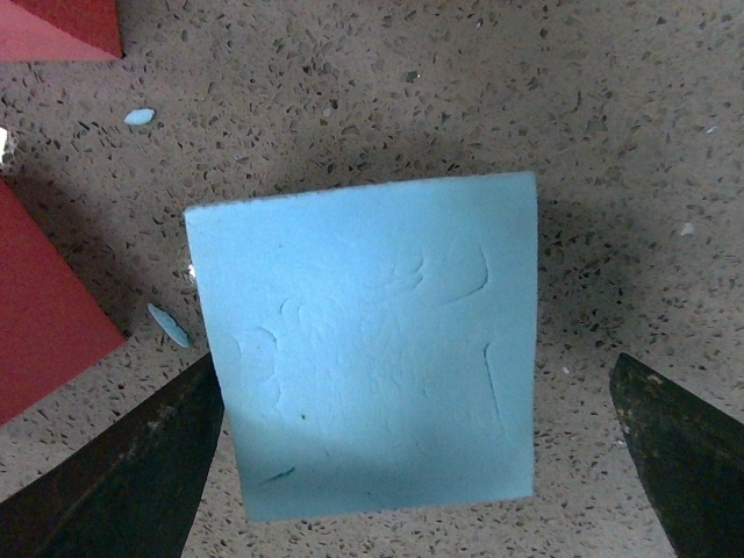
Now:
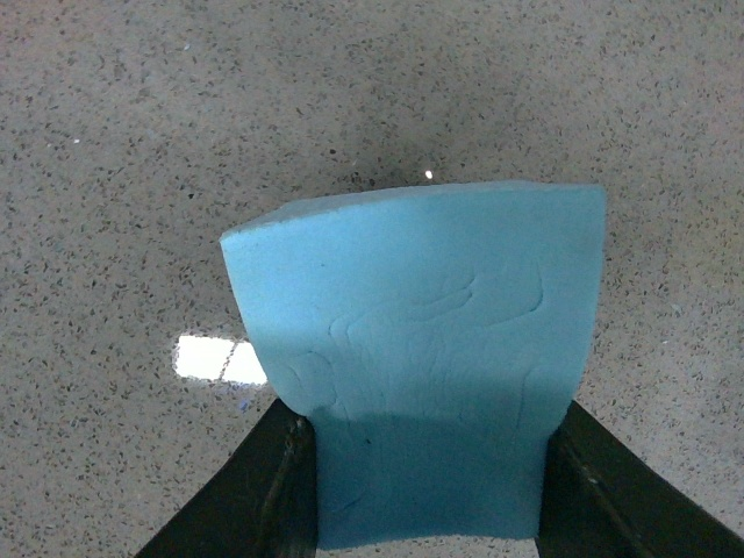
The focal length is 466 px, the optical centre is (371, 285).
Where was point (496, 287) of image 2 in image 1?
moved
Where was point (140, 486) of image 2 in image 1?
out of view
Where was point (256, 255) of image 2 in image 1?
moved
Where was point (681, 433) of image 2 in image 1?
out of view
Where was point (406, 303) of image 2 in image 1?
moved
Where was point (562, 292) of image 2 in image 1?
moved
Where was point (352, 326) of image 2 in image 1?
moved
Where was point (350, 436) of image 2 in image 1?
moved
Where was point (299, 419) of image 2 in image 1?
on the gripper
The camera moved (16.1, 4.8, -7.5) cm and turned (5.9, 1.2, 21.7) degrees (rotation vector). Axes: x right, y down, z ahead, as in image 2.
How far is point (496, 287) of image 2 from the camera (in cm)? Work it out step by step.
Same point in image 1: it moved, so can't triangulate
Depth ≈ 7.1 cm
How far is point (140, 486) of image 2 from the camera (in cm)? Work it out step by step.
Same point in image 1: out of view, so can't triangulate
Depth ≈ 22.2 cm
